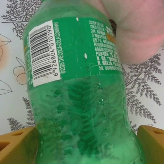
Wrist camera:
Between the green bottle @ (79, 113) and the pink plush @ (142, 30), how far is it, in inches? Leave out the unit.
3
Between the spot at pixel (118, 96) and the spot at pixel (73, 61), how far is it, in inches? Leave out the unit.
1
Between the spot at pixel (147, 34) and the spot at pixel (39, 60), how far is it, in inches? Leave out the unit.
3
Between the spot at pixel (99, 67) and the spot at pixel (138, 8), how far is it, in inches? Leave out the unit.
2
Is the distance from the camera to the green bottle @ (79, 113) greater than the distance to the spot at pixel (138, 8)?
no
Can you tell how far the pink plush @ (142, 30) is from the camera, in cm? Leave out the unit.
9
